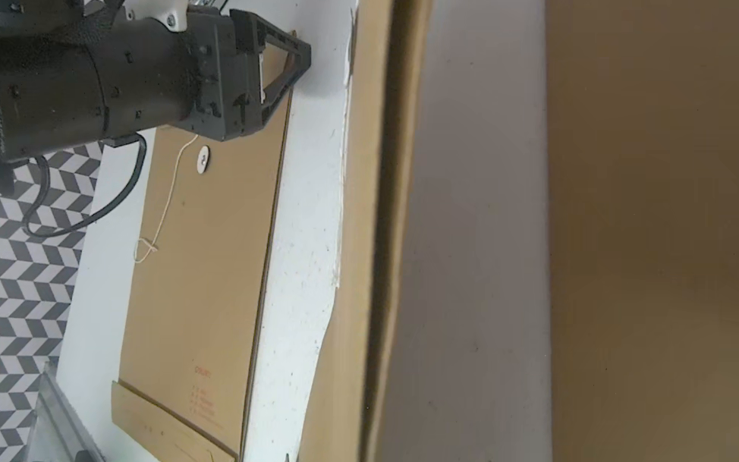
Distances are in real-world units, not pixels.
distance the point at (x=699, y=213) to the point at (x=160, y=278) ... 16.2 inches
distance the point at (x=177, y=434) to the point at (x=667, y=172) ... 14.7 inches
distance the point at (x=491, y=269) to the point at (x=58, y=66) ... 9.0 inches
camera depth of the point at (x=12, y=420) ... 27.0 inches
